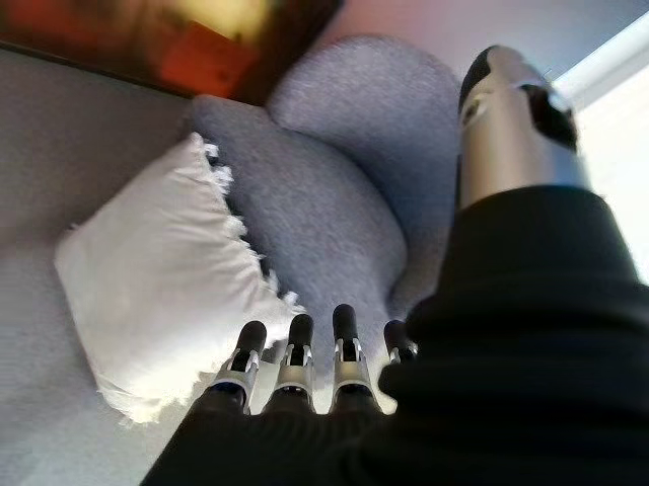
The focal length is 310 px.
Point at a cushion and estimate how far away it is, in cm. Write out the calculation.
Location: (162, 285)
Edge pixels: (78, 334), (242, 237)
Size in pixels = √((242 − 78)² + (334 − 237)²) = 191 px
Real size ≈ 32.2 cm
Distance from the camera = focal length × real size / size in pixels = 310 × 32.2 / 191 = 52.3 cm
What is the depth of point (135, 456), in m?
0.543
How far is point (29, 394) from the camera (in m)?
0.489
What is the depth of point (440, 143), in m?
0.923
